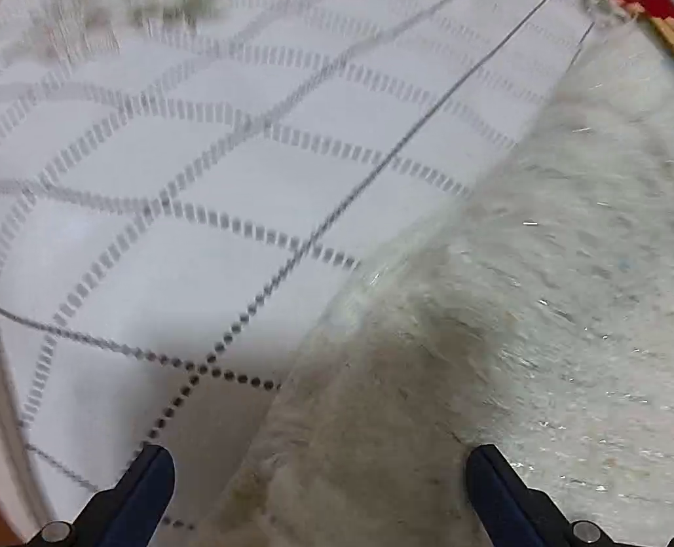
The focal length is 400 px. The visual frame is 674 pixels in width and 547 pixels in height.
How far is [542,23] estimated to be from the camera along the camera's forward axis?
29.9cm

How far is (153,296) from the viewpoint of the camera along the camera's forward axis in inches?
5.98

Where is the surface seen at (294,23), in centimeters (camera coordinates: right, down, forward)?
(-2.4, -15.7, 21.4)

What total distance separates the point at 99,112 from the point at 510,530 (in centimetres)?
23.9

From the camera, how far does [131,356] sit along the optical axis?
0.469 feet

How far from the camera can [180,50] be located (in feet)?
0.618

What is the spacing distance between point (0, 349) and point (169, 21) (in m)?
0.201

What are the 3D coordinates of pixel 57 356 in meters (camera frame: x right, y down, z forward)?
(-0.117, 0.031, 0.136)

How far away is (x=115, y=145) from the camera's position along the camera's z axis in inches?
6.54

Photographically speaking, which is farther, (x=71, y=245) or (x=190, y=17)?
(x=190, y=17)

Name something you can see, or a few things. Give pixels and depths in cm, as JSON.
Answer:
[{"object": "white quilted bedspread", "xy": [197, 200], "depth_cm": 16.8}]

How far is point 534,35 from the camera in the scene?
285 mm

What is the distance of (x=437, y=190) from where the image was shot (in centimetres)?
19.9

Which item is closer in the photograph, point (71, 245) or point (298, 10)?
point (71, 245)

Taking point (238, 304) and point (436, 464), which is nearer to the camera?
point (436, 464)

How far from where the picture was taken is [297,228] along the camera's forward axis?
17.4 centimetres

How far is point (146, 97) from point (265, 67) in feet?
0.214

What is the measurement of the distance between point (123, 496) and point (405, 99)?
0.226 metres
